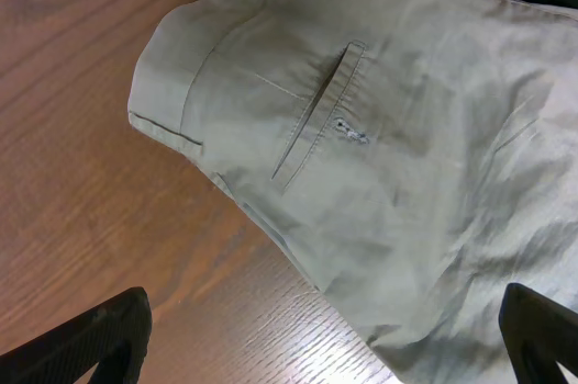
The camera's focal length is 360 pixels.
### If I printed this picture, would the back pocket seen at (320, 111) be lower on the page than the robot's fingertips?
no

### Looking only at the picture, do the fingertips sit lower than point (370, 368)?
no

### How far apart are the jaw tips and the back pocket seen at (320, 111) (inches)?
5.7 in

